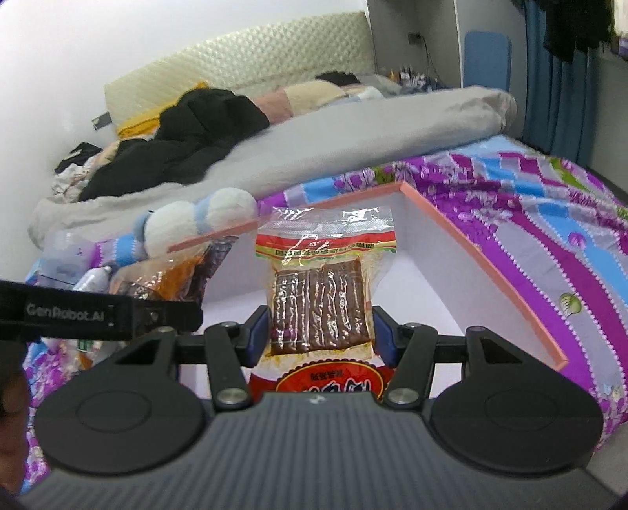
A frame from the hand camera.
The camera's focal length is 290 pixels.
Input: Who is nearer to the camera, the surface at (335, 383) or the surface at (511, 297)?
Output: The surface at (335, 383).
Input: I need to know which is nearer the camera, the surface at (499, 168) or the surface at (325, 326).
Output: The surface at (325, 326).
Input: 330 millimeters — is the surface at (449, 92) closer than that to the camera?
Output: No.
